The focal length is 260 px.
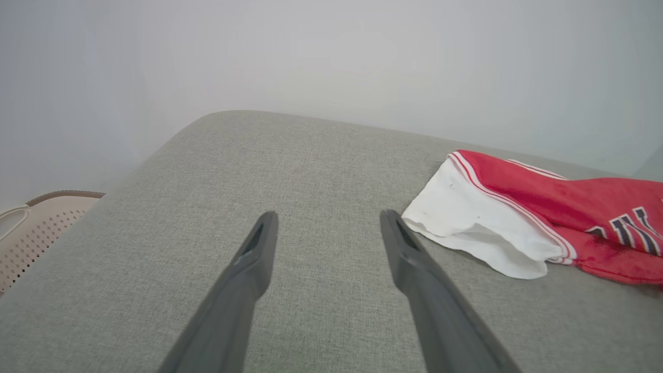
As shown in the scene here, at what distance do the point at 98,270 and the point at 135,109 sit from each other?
0.638m

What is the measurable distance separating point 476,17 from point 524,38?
0.347 ft

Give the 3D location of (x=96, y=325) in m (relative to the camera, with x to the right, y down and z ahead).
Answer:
(-0.170, 0.100, 0.178)

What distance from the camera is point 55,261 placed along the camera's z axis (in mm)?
214

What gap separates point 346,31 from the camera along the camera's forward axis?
501 millimetres

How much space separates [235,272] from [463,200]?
0.867 ft

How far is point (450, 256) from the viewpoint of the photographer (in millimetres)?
236

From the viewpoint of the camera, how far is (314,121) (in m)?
0.447

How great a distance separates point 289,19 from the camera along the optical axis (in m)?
0.501

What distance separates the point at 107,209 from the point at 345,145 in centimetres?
29.2

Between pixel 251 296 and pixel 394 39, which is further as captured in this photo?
pixel 394 39

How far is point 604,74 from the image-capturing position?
1.621 ft

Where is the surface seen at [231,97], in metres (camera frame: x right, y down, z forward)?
(-0.250, -0.219, 0.630)

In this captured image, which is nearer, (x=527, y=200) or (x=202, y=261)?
(x=202, y=261)

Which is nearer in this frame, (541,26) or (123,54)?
(541,26)

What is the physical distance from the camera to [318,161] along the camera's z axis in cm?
34.0

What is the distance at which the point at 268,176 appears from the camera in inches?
12.11

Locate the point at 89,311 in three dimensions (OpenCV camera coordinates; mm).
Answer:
(-181, 93, 184)

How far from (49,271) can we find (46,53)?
581mm

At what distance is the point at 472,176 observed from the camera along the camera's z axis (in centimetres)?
29.7

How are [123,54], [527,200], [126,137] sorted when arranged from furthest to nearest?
1. [126,137]
2. [123,54]
3. [527,200]

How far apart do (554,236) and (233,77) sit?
643mm

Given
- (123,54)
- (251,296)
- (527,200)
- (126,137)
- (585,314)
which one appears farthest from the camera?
(126,137)
